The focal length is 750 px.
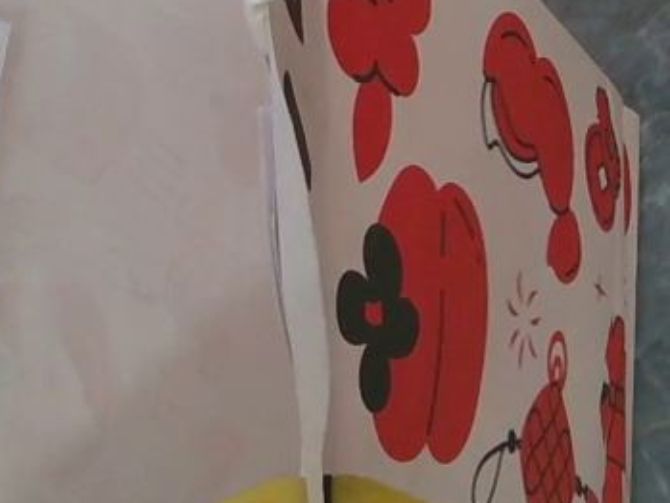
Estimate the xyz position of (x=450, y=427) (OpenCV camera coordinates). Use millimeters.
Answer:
(20, 31, 134)

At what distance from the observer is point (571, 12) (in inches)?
13.71

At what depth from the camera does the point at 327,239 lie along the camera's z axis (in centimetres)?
10.1

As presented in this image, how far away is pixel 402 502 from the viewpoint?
0.270 feet

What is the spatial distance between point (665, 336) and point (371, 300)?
0.245m

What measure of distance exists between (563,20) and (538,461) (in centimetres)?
24.2

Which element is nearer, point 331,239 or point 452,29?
point 331,239

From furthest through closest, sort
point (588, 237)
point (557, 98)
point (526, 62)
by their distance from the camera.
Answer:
point (588, 237) → point (557, 98) → point (526, 62)

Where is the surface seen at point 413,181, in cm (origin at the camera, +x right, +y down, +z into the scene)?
(1.3, -1.2, 12.4)

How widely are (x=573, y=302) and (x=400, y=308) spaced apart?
4.03 inches

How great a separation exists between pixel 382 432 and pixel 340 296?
0.024m

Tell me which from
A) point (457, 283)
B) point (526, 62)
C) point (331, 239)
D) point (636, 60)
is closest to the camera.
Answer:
point (331, 239)

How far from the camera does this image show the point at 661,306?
31.7 cm

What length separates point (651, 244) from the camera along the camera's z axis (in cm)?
32.1

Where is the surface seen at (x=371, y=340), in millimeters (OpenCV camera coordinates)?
(5, 13, 110)

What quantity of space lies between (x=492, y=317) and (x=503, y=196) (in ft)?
0.086

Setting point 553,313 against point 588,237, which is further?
point 588,237

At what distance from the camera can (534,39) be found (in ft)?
0.591

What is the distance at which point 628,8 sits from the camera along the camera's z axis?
0.338 m

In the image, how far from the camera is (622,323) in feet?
0.859

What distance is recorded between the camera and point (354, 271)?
0.352ft

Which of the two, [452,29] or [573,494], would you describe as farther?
[573,494]

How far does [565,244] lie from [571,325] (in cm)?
2.2
